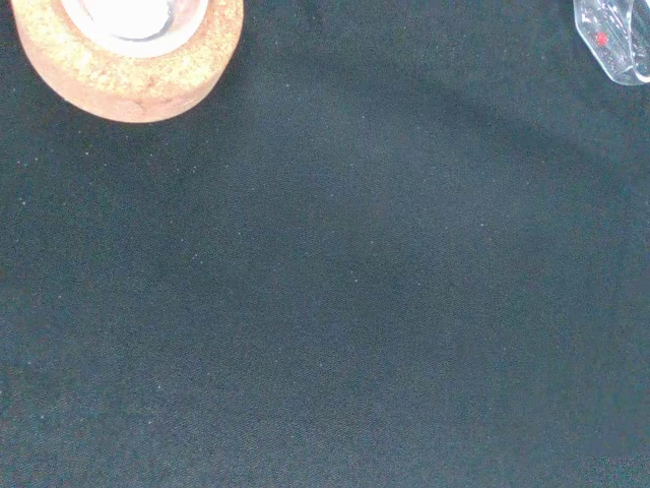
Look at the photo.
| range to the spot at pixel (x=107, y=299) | 23.0 cm |
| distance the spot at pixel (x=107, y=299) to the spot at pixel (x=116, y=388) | 3.3 cm |
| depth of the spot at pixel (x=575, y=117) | 32.9 cm |
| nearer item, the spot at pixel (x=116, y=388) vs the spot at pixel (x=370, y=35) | the spot at pixel (x=116, y=388) |
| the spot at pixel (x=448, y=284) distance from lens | 28.8 cm |
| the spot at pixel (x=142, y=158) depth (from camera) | 24.0 cm |
